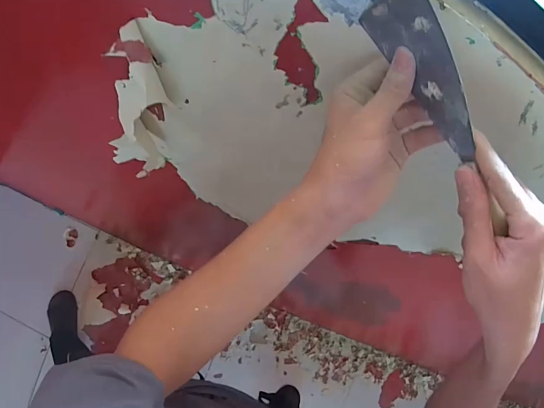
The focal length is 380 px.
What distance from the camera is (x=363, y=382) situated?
1.467 m

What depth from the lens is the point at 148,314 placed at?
0.968 feet

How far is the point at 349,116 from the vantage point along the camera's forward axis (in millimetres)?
247

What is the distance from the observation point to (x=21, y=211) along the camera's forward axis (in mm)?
1243

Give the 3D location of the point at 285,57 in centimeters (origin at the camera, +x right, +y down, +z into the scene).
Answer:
(1.2, -12.6, 30.9)

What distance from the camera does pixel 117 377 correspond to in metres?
0.260

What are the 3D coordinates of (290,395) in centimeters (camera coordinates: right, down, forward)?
(8.1, 74.7, 135.9)

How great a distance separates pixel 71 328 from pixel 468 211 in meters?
1.346

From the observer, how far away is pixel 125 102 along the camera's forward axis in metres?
0.377

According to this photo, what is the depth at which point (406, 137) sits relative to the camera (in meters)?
0.273

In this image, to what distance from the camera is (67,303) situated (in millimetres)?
1201

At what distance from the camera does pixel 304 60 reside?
0.303m

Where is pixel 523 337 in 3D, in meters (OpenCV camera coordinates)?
(0.176, 0.084, 0.208)

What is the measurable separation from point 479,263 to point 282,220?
0.137 meters

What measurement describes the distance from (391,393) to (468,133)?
62.12 inches
